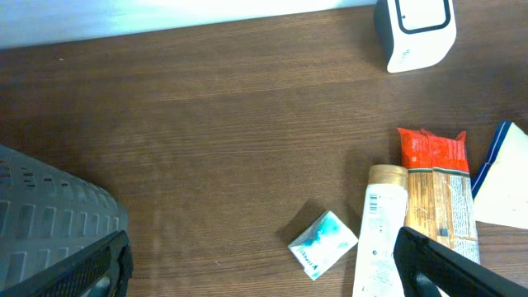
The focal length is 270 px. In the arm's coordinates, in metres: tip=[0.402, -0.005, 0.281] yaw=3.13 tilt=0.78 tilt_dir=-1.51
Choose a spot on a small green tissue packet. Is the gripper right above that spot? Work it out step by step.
Small green tissue packet: at (327, 239)
Where the gripper would land: (279, 240)
Offset right in the image ≈ 0.060 m
Offset up in the image ≈ 0.002 m
Image right, in the arm's axes = (cos(yaw), sin(yaw)) = (cos(3.13), sin(3.13)) = (-1.000, 0.012)
Image up, in the arm's axes = (-sin(yaw), cos(yaw)) = (-0.012, -1.000)
Move = offset right × image right + offset up × image up = 0.060 × (-1.000, 0.012) + 0.002 × (-0.012, -1.000) = (-0.060, -0.001) m
New position = tip + move = (0.402, -0.005) + (-0.060, -0.001) = (0.342, -0.006) m
Distance to move = √((-0.060)² + (-0.001)²) = 0.060 m
Lined up (within 0.02 m)? 0.060 ≥ 0.02, so no
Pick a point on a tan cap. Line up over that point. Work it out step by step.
Tan cap: at (384, 173)
Where the gripper would land: (279, 240)
Offset right in the image ≈ 0.137 m
Offset up in the image ≈ 0.084 m
Image right, in the arm's axes = (cos(yaw), sin(yaw)) = (cos(3.13), sin(3.13)) = (-1.000, 0.012)
Image up, in the arm's axes = (-sin(yaw), cos(yaw)) = (-0.012, -1.000)
Move = offset right × image right + offset up × image up = 0.137 × (-1.000, 0.012) + 0.084 × (-0.012, -1.000) = (-0.138, -0.082) m
New position = tip + move = (0.402, -0.005) + (-0.138, -0.082) = (0.264, -0.087) m
Distance to move = √((-0.138)² + (-0.082)²) = 0.161 m
Lined up to begin with (within 0.02 m)? 0.161 ≥ 0.02, so no
